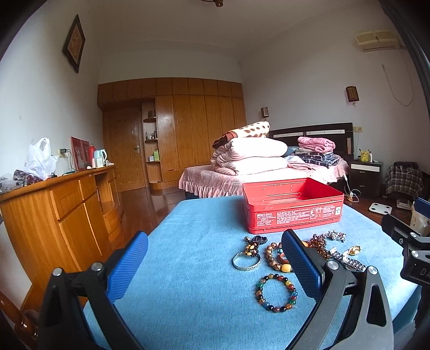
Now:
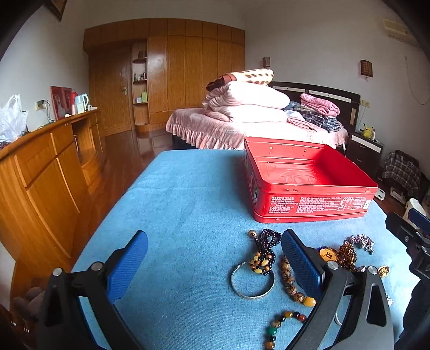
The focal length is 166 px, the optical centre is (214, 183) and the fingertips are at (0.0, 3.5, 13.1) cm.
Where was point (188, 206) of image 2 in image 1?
[204, 230]
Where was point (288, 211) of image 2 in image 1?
[270, 223]
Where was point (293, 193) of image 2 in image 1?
[271, 210]
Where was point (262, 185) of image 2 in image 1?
[249, 208]
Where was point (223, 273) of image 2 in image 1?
[227, 259]
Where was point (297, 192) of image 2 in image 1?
[273, 208]
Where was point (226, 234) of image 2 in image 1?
[230, 241]
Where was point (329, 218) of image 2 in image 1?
[305, 226]
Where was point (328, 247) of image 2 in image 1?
[302, 241]
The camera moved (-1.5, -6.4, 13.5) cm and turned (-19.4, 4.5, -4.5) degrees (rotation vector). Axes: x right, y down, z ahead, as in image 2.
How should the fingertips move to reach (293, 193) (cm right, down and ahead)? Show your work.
Same point in image 1: (271, 210)
Lens distortion: too large to triangulate
Estimated depth: about 20.4 cm
Right of the camera: about 10.6 cm
Down from the camera: about 1.4 cm
Offset = (right, down, depth) - fingertips = (10.6, 1.4, 20.4) - (0.0, 3.5, 13.1) = (10.6, -2.1, 7.3) cm
Between the fingers? no
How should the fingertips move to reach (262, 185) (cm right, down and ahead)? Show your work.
Same point in image 1: (249, 208)
Lens distortion: small
Corrected for the turn = (249, 208) rotated by (19.4, -4.5, 4.5) degrees = (236, 153)
Shift in y = 153 - 185 = -32 px
Pixels from centre = 153 - 183 = -30 px
Depth = (focal length * move down - pixels from centre * move ahead) / shift = (166 * (-6.4) - (-30) * 13.5) / (-32) = (-1062.4 - (-405)) / (-32) = -657.4 / (-32) = 20.5 cm
Right of the camera = (x - centre x) * depth / focal length = (262 - 214) * 20.5 / 166 = 5.9 cm
Down from the camera = (y - centre y) * depth / focal length = (185 - 183) * 20.5 / 166 = 0.2 cm
Offset = (right, down, depth) - fingertips = (5.9, 0.2, 20.5) - (0.0, 3.5, 13.1) = (5.9, -3.3, 7.4) cm
Between the fingers? no
